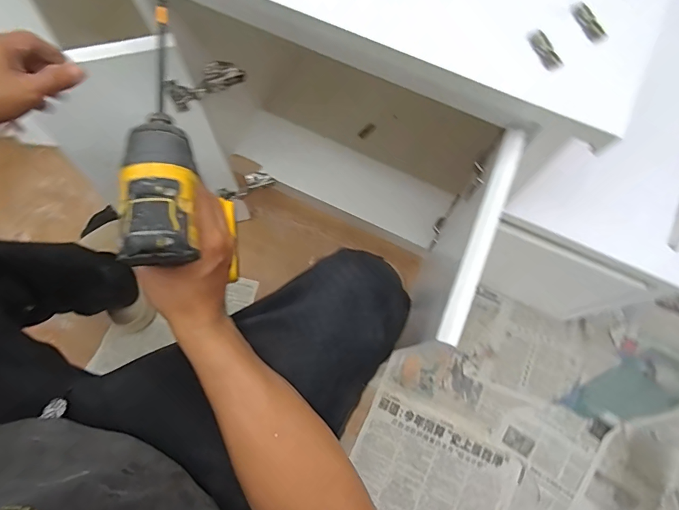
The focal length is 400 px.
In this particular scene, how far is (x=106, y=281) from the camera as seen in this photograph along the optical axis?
755mm

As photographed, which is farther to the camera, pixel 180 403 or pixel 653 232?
pixel 653 232

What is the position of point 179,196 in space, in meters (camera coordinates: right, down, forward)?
(-0.127, -0.046, 0.321)

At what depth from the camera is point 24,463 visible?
0.327 m

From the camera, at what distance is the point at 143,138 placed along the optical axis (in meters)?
0.329

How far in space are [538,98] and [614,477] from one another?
30.89 inches

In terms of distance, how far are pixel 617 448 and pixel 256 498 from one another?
0.815 metres

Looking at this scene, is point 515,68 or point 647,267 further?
point 647,267

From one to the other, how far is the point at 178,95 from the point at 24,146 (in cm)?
60.2

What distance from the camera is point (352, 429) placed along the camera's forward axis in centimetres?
84.5

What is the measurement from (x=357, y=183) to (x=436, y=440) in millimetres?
616

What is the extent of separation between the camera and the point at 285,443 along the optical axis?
33.9cm

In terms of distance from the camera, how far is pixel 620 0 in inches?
16.69

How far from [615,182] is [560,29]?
13.38 inches

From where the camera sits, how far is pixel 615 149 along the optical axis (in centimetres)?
64.3

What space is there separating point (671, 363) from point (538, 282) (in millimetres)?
406

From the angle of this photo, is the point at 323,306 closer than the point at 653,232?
Yes

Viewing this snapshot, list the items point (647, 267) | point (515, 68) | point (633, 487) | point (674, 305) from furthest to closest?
point (674, 305), point (633, 487), point (647, 267), point (515, 68)

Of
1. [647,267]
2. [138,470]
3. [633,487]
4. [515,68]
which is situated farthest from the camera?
[633,487]

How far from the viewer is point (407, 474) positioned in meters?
0.816

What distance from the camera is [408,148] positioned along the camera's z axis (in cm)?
95.2

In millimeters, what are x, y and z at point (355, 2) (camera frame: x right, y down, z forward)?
(17, -271, 434)

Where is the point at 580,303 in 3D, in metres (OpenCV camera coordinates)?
(0.463, 0.094, 0.776)
